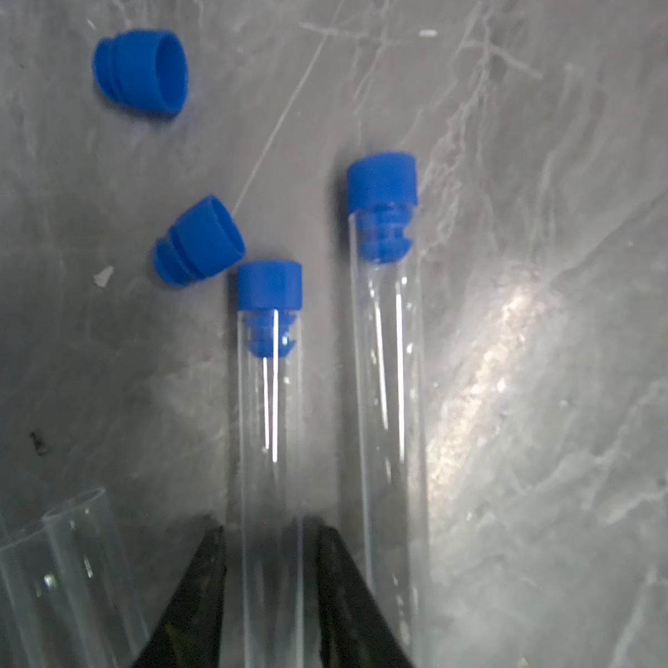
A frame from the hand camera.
Alignment to the test tube at (269, 281), two components please: lateral and vertical. I need it in millimetres. Answer in a sentence.
The move is 2 millimetres to the left and 60 millimetres up.
The blue stopper at (140, 61), left or right of the fingertips, and how much in millimetres? Answer in a sentence.
That's 31 millimetres to the left.
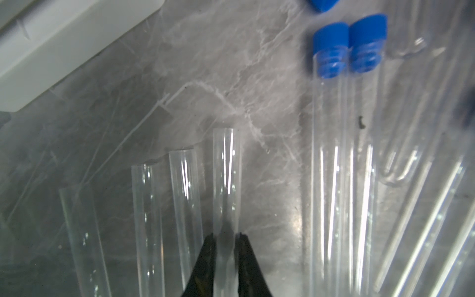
Alignment to the blue stopper at (368, 31), two components please: lateral and vertical. I need it in millimetres. Answer in a sentence.
The move is 64 millimetres to the right and 99 millimetres up.
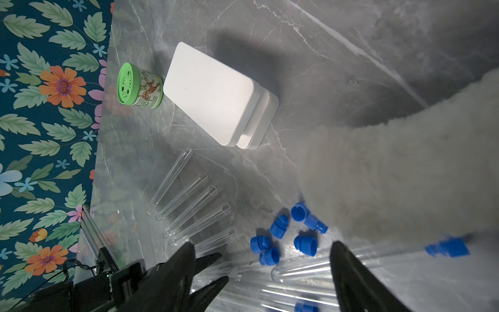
Alignment to the green-lidded jar at (139, 85), two components please: lateral and vertical. I need it in millimetres. Answer in a sentence.
The move is 204 millimetres to the left and 50 millimetres up.
